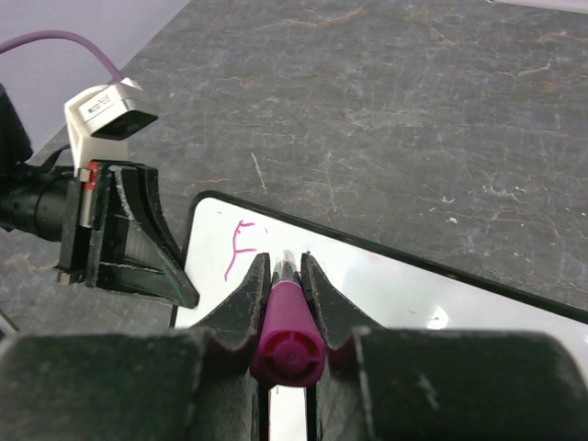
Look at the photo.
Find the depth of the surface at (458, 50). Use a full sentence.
From where the picture was taken, the surface at (458, 50) is about 47.5 cm away.

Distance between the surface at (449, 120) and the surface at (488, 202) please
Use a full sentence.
The surface at (449, 120) and the surface at (488, 202) sit about 11.7 cm from each other.

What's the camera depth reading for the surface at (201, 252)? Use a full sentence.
The surface at (201, 252) has a depth from the camera of 28.8 cm.

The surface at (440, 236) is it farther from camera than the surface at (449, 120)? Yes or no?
no

